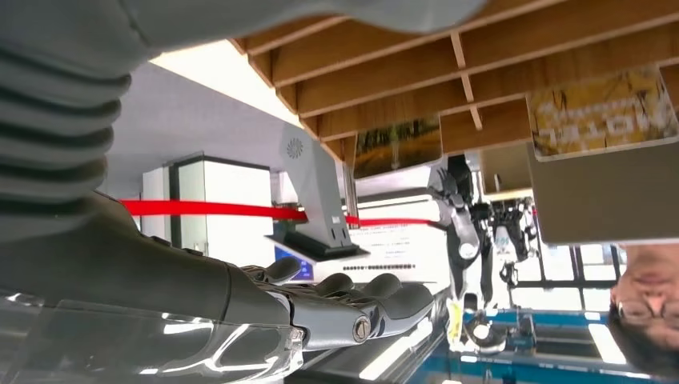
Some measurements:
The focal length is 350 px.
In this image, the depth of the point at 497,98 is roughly 20.4 cm.
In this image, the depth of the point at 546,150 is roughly 20.0 cm.
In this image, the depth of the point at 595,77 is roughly 18.3 cm.
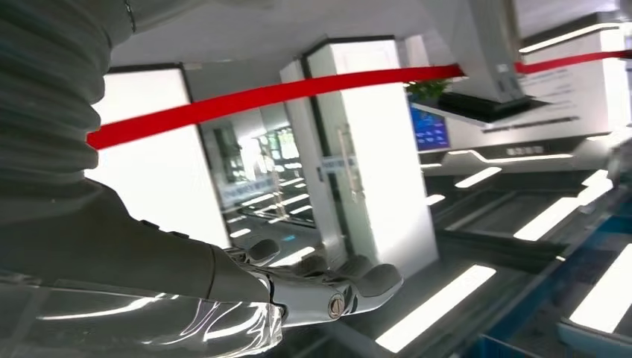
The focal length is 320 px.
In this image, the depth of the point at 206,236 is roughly 275.8 cm.
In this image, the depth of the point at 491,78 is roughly 113.0 cm.
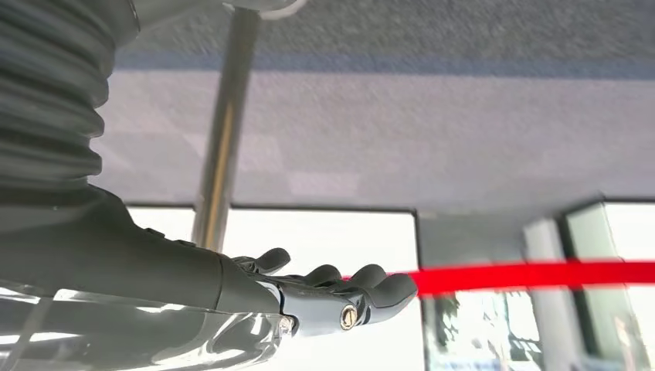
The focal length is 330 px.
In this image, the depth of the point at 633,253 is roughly 245.5 cm.
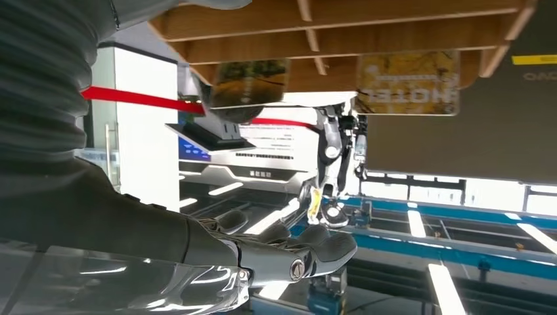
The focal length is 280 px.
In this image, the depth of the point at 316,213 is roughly 234.5 cm.
